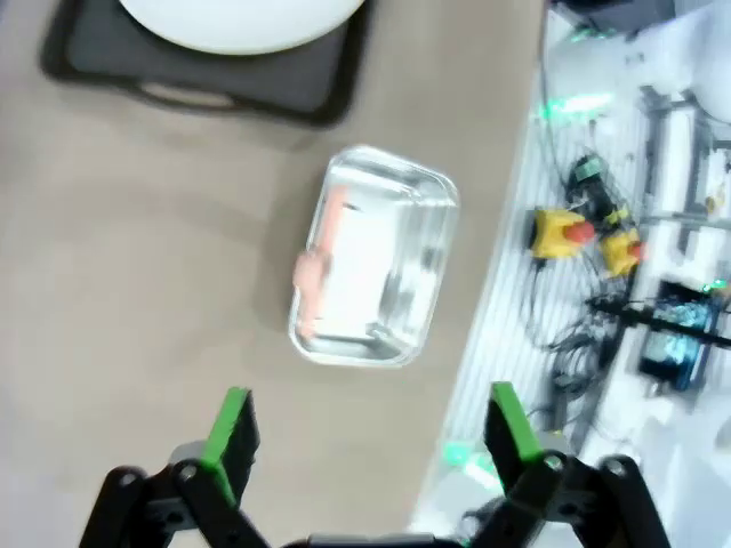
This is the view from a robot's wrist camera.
Measured end to end, the pan is approximately 0.190m.
From the lens, the table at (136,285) is about 0.330m away.
Looking at the pan and the tray, the one further back is the pan.
